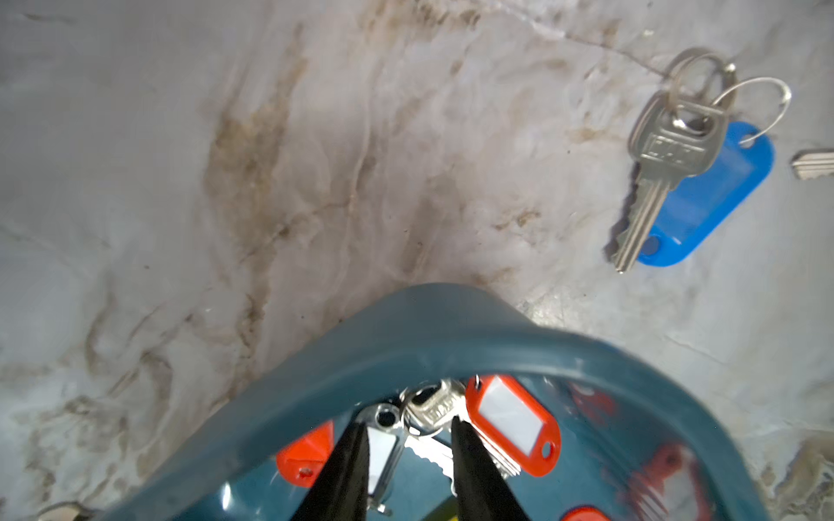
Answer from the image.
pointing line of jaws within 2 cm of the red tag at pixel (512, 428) no
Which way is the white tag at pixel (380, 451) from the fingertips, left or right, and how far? 1.2 cm to the left.
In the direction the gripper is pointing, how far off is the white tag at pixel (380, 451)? 0.9 cm or so.
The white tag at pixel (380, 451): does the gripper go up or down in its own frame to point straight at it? Move down.
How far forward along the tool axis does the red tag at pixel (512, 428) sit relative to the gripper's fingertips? 1.0 cm along the approach axis.
